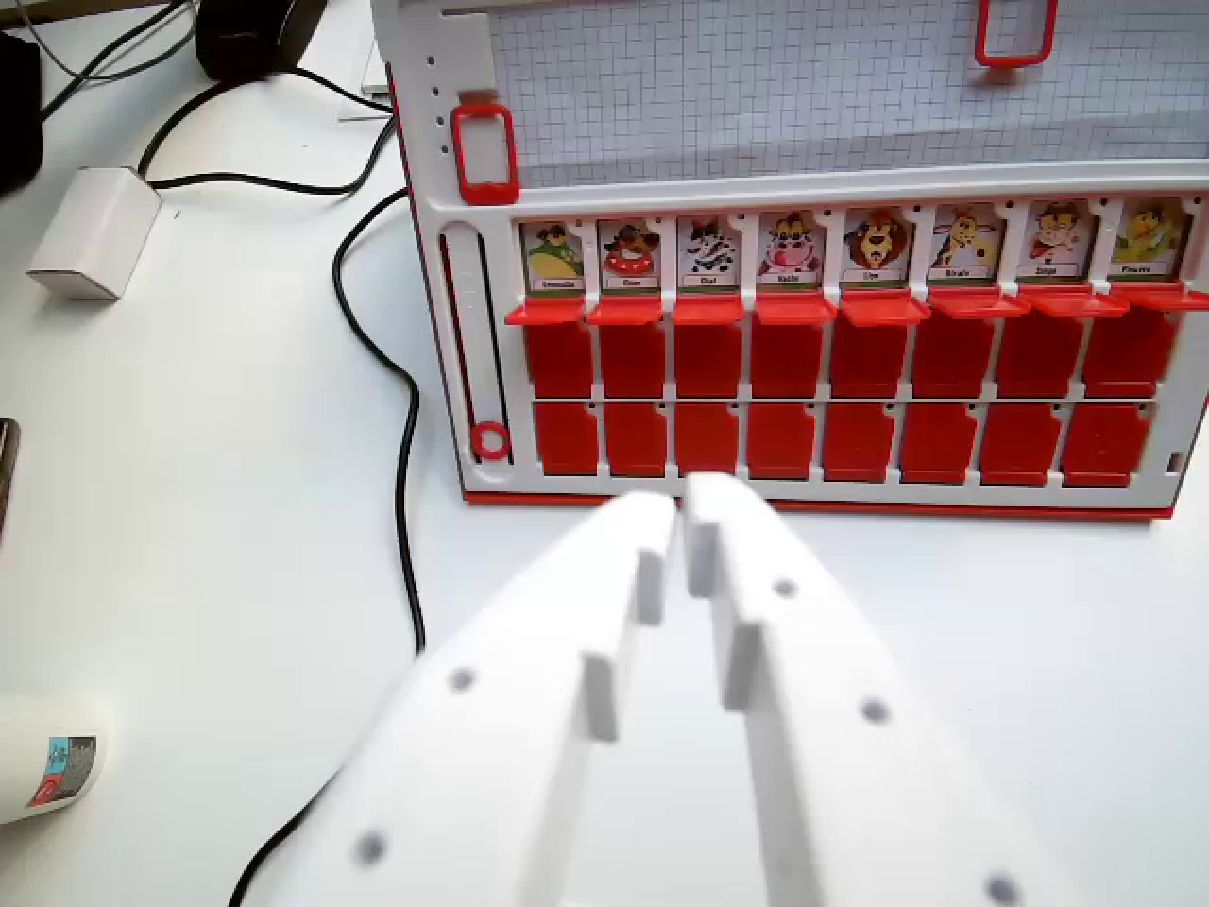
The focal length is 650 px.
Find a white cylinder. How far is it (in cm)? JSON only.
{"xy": [42, 760], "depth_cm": 25.6}
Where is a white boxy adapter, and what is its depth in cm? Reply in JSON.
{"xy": [89, 231], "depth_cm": 39.7}
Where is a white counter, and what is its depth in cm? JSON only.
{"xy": [208, 511], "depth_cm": 33.2}
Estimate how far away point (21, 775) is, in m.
0.247
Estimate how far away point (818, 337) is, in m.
0.260
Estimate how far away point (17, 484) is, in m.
0.354
